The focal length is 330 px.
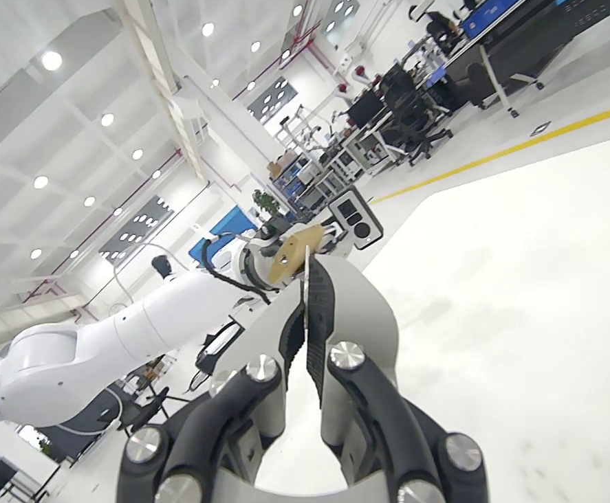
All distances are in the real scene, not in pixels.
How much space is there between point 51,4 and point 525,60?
387.8cm

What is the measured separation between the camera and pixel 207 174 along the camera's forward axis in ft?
20.50

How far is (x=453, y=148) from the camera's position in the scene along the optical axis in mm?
3700

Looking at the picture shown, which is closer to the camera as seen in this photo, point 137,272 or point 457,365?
point 457,365

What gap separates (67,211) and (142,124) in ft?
5.79

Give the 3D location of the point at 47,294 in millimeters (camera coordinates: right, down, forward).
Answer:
(-4608, 751, 5531)

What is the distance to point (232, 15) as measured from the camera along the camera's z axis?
4.56m

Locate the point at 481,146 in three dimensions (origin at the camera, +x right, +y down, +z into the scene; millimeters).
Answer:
(1595, -939, 3066)

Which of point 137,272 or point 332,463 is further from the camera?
point 137,272

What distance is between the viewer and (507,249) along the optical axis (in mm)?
366

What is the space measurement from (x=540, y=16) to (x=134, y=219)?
6069mm

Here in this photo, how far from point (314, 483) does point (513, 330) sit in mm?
240

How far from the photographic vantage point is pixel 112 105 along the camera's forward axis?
4.24m

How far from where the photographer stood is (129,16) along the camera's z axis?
3326 millimetres

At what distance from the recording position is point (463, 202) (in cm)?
54.2

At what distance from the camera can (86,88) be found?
3732 millimetres

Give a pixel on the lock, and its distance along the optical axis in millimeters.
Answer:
(354, 218), 370 millimeters

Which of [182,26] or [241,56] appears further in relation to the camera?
[241,56]
